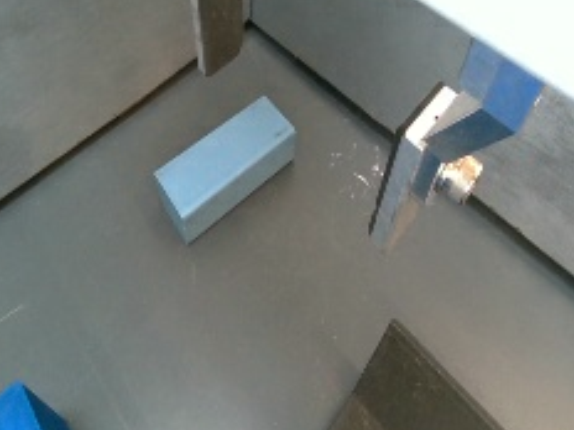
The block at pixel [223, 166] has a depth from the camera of 10.8 in.
